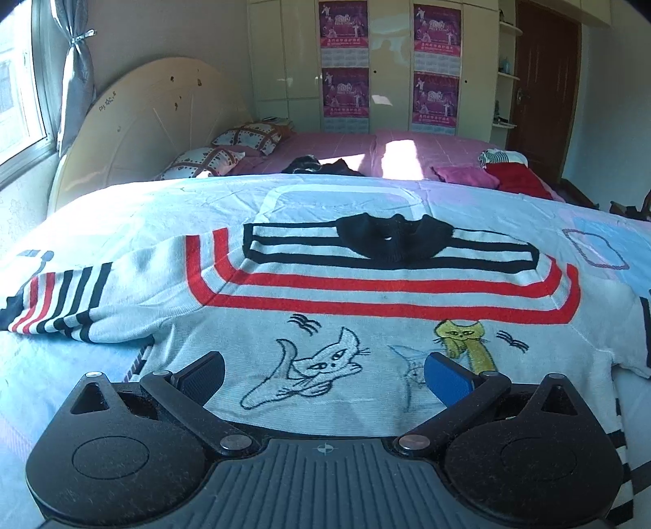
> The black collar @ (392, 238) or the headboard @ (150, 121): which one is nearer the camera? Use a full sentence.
Between the black collar @ (392, 238) and the headboard @ (150, 121), the one more in the foreground is the black collar.
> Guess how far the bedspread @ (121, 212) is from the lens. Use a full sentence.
The z-distance from the camera to the bedspread @ (121, 212) is 0.48 metres.
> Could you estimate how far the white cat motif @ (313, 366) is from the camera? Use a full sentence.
The camera depth at the white cat motif @ (313, 366) is 0.22 metres.
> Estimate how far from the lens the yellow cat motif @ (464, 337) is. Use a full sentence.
In camera coordinates, the yellow cat motif @ (464, 337) has a depth of 0.23 metres.
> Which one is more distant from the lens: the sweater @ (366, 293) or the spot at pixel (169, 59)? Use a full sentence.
Out of the sweater @ (366, 293) and the spot at pixel (169, 59), the one further from the camera is the spot at pixel (169, 59).
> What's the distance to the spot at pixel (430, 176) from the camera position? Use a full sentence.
From the viewpoint of this photo, the spot at pixel (430, 176) is 1.15 metres away.
